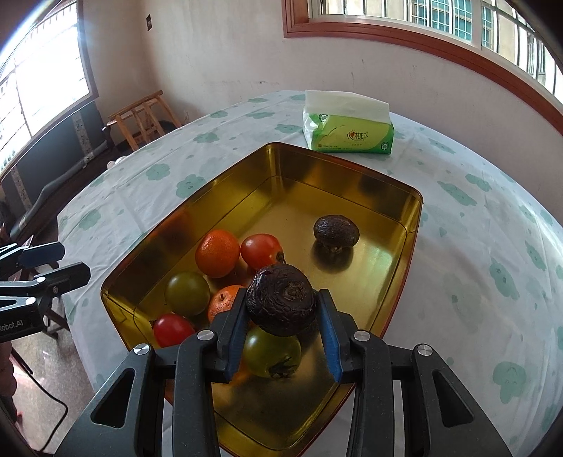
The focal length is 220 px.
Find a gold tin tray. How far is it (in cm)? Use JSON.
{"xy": [352, 183], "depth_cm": 21.0}
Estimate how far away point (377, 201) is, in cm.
20.6
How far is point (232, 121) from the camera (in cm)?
42.6
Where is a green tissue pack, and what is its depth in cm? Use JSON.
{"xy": [348, 129], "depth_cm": 27.0}
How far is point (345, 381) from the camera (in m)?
0.064
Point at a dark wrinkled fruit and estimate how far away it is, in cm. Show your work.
Location: (335, 230)
Edge pixels: (318, 218), (351, 247)
Span in the image = sqrt((351 - 318)^2 + (247 - 218)^2) = 44 px
Real span ≈ 3.7 cm
Depth = focal length * real span / span in the image = 220 * 3.7 / 44 = 18.5 cm
